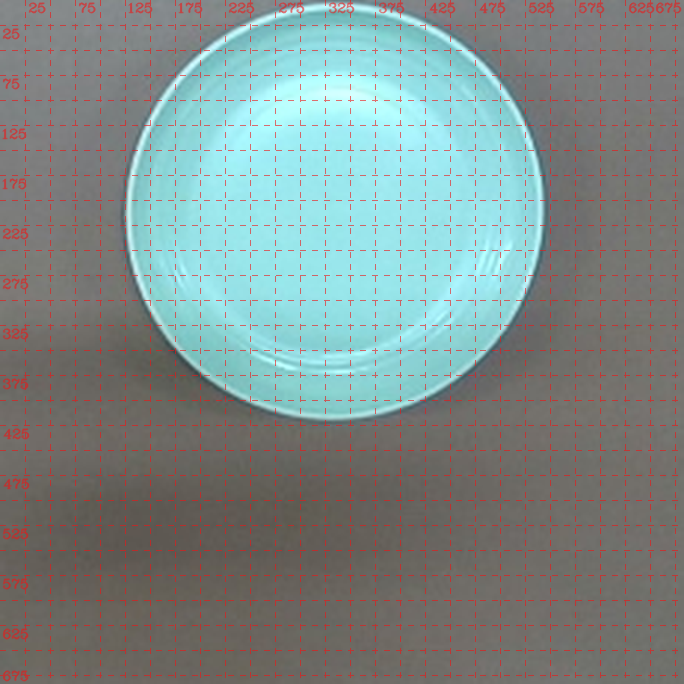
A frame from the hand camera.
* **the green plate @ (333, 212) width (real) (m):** 0.20
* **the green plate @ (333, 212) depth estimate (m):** 0.56
